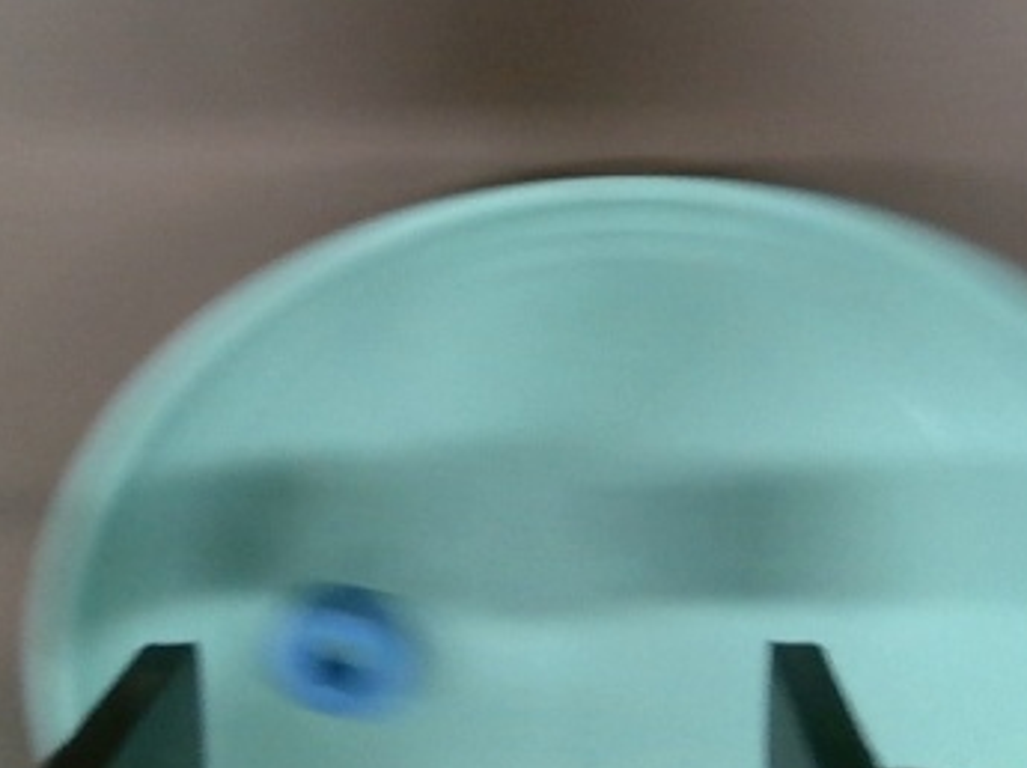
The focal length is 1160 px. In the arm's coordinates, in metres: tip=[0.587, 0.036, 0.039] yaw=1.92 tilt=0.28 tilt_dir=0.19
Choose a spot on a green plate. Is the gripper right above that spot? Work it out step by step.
Green plate: pixel (510, 459)
Spot straight below the gripper: (509, 504)
Gap right in the picture ≈ 0.000 m
Gap up in the picture ≈ 0.009 m
Picture right, in the arm's axes = (cos(yaw), sin(yaw)) = (cos(1.92), sin(1.92)) = (-0.342, 0.940)
Picture up, in the arm's axes = (-sin(yaw), cos(yaw)) = (-0.940, -0.342)
Move = gap right × picture right + gap up × picture up = 0.000 × (-0.342, 0.940) + 0.009 × (-0.940, -0.342) = (-0.008, -0.003) m
Goal = tip + move = (0.587, 0.036) + (-0.008, -0.003) = (0.579, 0.033) m
Length of the move = √((-0.008)² + (-0.003)²) = 0.009 m
Lined up (within 0.02 m)? 0.009 < 0.02, so yes
